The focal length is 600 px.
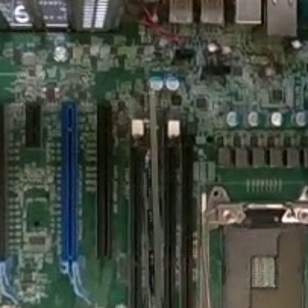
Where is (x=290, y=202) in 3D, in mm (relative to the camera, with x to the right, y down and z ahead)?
(81, 29, 365)

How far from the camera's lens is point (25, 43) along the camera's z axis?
346 millimetres

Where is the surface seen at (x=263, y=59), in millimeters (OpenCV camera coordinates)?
(65, -56, 362)

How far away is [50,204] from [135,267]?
0.206 ft

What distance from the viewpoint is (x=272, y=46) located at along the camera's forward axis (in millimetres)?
364

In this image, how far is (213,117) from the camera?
0.360 m

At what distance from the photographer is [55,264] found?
0.350 metres

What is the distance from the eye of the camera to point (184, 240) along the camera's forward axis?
356 millimetres

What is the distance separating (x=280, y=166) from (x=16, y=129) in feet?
0.517

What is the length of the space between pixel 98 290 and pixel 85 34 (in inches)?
5.98

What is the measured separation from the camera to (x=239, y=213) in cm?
36.1

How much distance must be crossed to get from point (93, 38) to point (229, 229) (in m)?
0.139

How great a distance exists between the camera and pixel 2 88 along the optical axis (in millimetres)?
345

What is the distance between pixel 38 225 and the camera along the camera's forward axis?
13.67 inches

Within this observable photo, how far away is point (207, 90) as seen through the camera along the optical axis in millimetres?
360

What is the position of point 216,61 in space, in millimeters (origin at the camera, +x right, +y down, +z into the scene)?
(36, -55, 359)
